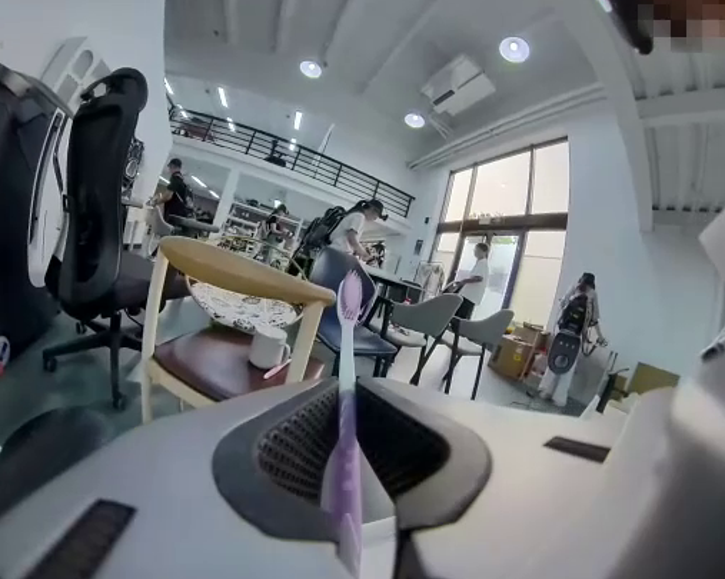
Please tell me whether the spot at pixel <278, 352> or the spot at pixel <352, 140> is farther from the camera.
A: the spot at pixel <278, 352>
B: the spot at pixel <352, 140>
B
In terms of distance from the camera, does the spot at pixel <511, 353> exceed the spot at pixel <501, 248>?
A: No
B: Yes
A
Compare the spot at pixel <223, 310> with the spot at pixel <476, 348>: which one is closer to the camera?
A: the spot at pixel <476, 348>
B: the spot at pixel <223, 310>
B
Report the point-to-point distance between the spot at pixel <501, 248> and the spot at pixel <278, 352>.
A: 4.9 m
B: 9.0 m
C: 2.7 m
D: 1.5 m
A
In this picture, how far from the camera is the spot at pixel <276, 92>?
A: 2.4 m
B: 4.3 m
B
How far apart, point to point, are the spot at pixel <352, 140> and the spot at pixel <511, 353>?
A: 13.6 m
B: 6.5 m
B
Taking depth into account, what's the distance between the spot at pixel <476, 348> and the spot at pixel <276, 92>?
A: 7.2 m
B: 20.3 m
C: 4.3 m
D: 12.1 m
A
